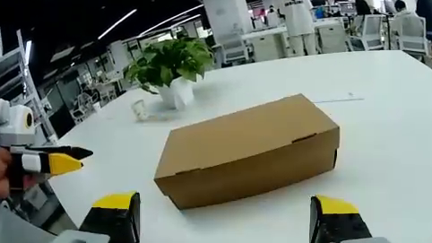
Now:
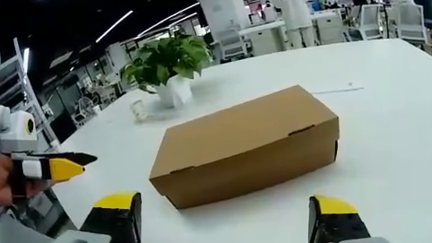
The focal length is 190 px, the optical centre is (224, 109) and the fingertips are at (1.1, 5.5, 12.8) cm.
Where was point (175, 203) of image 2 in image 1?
[177, 203]
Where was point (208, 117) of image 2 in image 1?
[213, 120]
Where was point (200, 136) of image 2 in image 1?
[205, 139]
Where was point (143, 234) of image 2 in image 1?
[142, 234]
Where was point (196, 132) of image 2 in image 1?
[201, 135]
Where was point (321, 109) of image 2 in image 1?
[323, 119]
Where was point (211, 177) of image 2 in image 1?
[215, 179]
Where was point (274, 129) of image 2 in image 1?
[278, 135]
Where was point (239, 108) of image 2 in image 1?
[244, 114]
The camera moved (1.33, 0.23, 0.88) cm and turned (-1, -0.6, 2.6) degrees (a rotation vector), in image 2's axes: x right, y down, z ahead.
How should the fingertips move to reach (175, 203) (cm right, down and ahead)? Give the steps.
Match in image 1: (177, 203)
Lens distortion: too large to triangulate
Estimated depth ≈ 28.9 cm
Right of the camera ≈ -8.5 cm
Down from the camera ≈ 16.0 cm
Offset = (right, down, depth) - fingertips = (-8.5, 16.0, 28.9) - (1.1, 5.5, 12.8) = (-9.6, 10.5, 16.1) cm
Between the fingers? no
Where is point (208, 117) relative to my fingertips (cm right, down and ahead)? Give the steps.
Match in image 1: (213, 120)
Lens distortion: small
Corrected for the turn = (213, 120) rotated by (1, 0.6, -2.6) degrees = (215, 117)
Shift in x = 215 - 208 = 7 px, too small to triangulate
Estimated depth ≈ 37.8 cm
Right of the camera = (x - centre x) · depth / focal length = (208 - 224) · 37.8 / 190 = -3.2 cm
Down from the camera = (y - centre y) · depth / focal length = (117 - 109) · 37.8 / 190 = 1.6 cm
Offset = (right, down, depth) - fingertips = (-3.2, 1.6, 37.8) - (1.1, 5.5, 12.8) = (-4.3, -3.9, 25.0) cm
Between the fingers? no
